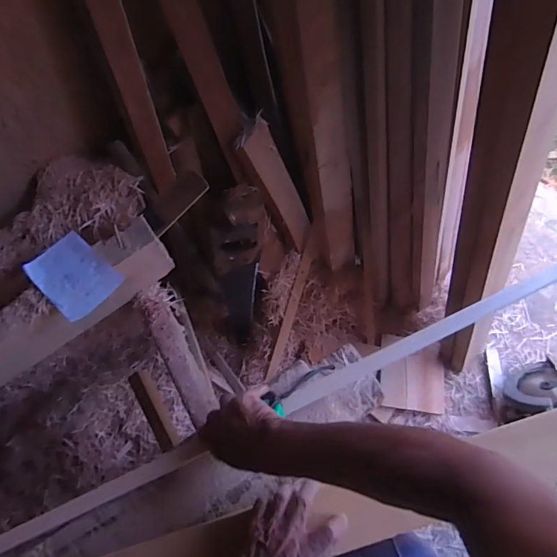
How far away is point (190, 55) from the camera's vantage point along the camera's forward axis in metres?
0.703

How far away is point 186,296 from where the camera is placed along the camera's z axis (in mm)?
1281

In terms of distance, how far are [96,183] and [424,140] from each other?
640mm

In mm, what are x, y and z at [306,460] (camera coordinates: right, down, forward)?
(30, 193, 450)

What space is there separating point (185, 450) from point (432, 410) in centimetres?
89.7

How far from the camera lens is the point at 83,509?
23.59 inches

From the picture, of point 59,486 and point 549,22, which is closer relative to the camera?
point 549,22

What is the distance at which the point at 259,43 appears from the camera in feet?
2.793

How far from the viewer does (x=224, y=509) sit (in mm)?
595

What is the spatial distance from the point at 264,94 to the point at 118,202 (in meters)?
0.397

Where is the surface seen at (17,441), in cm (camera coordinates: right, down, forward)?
(-68.4, 42.7, 110.3)

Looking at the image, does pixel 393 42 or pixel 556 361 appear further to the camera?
pixel 556 361

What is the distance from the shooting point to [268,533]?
499 millimetres

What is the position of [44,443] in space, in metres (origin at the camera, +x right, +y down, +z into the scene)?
(-0.612, 0.431, 1.100)

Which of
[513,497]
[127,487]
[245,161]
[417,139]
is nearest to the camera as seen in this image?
[513,497]

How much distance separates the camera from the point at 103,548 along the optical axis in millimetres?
580

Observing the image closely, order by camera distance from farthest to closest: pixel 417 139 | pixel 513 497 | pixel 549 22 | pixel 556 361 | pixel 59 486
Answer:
pixel 556 361 → pixel 59 486 → pixel 417 139 → pixel 549 22 → pixel 513 497

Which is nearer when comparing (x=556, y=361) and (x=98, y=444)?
(x=98, y=444)

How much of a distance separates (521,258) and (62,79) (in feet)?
4.822

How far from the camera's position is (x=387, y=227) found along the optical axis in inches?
39.81

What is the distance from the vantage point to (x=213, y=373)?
4.255ft

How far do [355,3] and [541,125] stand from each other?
333mm

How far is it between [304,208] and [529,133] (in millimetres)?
571
